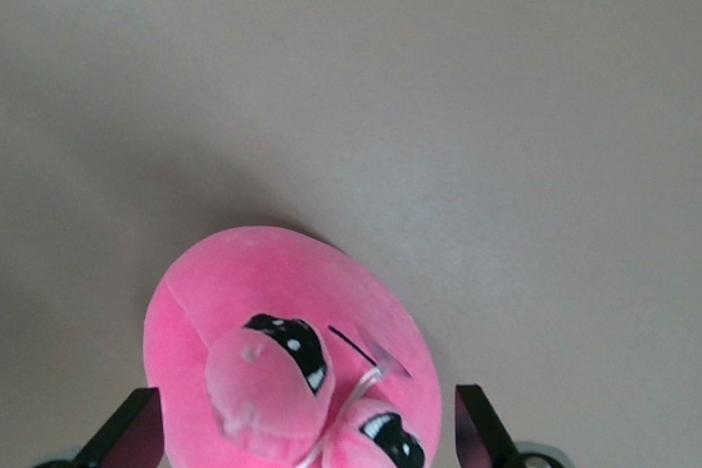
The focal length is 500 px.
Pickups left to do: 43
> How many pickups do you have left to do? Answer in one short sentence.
I have 43 pickups left to do.
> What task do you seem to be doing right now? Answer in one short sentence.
I seem to be picking up or putting down a pink plush toy.
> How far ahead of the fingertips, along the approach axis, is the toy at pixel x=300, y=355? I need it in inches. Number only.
0.9
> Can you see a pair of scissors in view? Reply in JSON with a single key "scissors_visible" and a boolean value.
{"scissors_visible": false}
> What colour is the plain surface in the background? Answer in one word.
Grey
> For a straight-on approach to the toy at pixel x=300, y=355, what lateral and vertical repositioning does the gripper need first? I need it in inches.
0.2 to the left, 0.2 up
